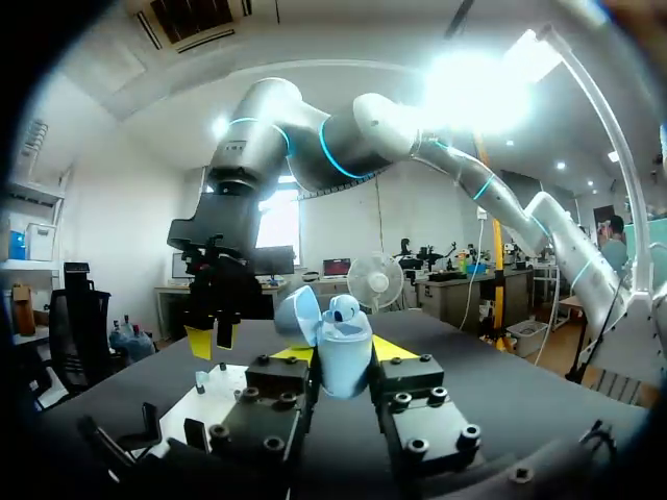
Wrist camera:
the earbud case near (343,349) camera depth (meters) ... 0.10
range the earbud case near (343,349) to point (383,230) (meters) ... 2.71
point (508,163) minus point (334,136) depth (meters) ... 2.48
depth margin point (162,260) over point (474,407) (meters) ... 1.97
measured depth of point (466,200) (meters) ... 2.75
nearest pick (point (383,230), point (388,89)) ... point (388,89)
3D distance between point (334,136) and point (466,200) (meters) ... 3.15
